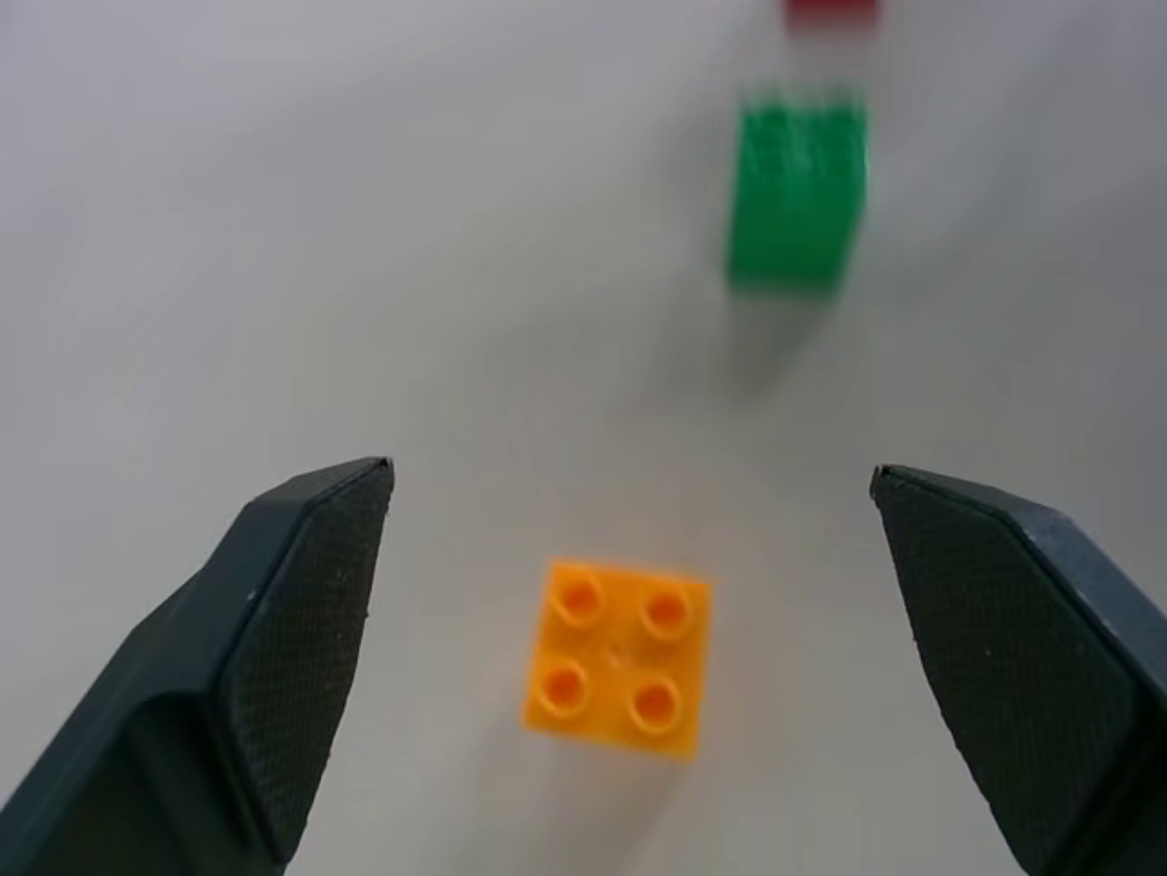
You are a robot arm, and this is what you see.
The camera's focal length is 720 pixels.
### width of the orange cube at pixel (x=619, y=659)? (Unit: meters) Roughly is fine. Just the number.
0.03

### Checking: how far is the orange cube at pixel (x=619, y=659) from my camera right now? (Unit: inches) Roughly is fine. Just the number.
5

